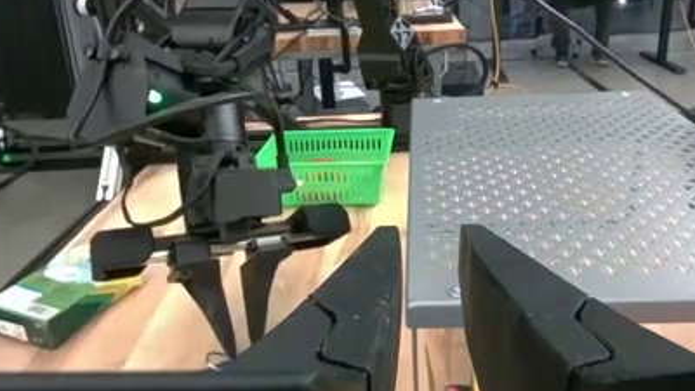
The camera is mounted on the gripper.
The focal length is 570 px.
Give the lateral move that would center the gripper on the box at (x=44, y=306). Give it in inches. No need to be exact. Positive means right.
-11

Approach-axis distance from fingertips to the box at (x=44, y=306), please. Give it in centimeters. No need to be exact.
27

